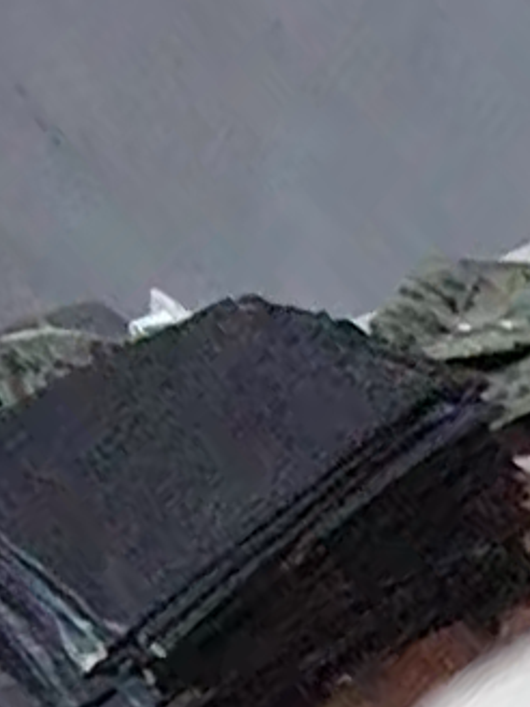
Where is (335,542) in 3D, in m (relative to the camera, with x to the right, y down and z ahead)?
(0.028, 0.075, 0.505)

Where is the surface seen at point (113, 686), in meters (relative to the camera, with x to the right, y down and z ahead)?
(-0.055, 0.121, 0.463)

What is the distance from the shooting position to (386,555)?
0.531 meters

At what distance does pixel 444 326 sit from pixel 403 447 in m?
0.263

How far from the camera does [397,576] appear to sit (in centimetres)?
54.1

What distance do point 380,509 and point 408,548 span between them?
31mm

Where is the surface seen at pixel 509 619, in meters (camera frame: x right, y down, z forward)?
(0.114, 0.125, 0.601)

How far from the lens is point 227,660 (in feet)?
1.551

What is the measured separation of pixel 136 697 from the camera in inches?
18.17

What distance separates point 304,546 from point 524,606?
6.55 inches

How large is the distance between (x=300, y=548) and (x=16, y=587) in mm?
112

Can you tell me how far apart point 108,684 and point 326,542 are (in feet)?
0.329

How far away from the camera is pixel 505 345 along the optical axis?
736 millimetres

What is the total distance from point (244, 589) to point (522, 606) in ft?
0.621

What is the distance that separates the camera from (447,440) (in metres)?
0.533

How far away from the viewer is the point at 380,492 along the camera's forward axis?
0.519m

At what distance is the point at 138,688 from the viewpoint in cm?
46.2

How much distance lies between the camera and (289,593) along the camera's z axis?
1.607 feet
